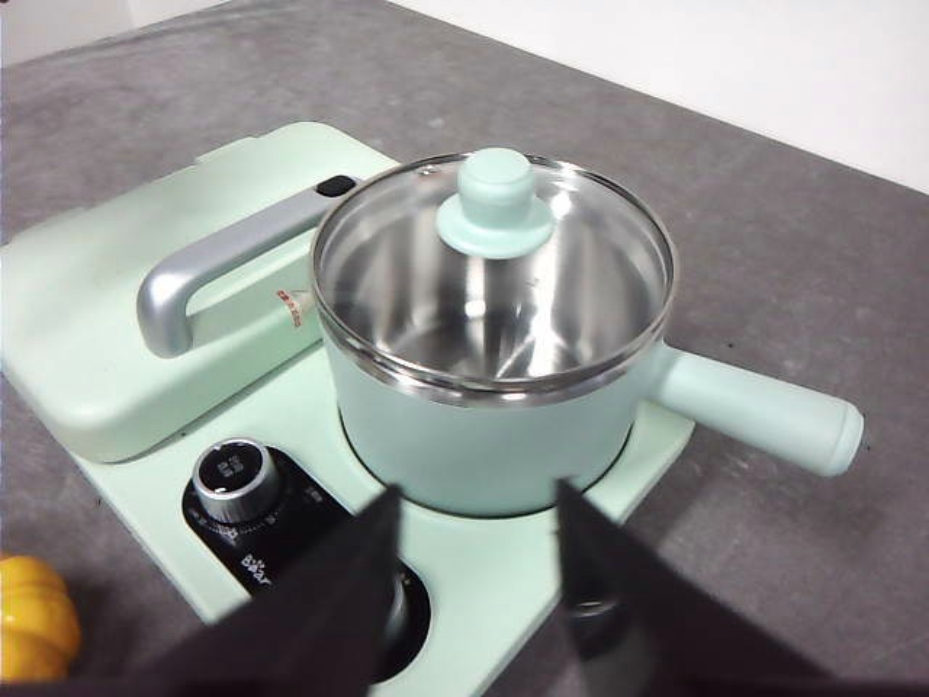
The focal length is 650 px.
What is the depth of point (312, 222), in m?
0.338
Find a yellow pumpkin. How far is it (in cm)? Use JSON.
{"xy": [39, 638], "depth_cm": 26.8}
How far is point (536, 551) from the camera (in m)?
0.283
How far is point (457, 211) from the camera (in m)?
0.269
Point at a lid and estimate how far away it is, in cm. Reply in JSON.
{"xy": [469, 246], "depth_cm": 26.2}
